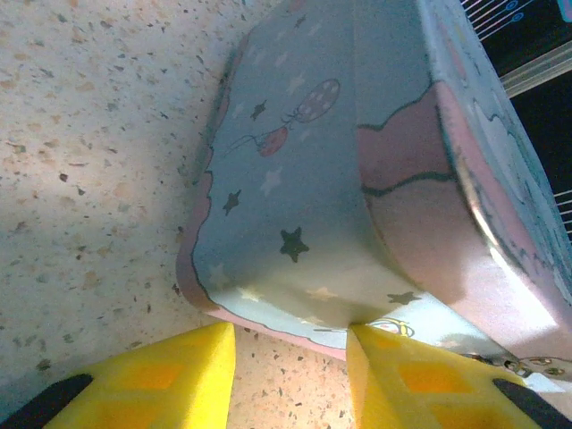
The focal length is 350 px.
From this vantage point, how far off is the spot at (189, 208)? 115 millimetres
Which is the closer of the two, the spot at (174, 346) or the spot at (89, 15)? The spot at (174, 346)
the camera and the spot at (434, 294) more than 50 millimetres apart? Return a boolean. True
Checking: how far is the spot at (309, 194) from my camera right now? 70 millimetres
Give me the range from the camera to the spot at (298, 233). 70 millimetres
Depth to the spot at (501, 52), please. 668 millimetres
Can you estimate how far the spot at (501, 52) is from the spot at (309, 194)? 791 millimetres
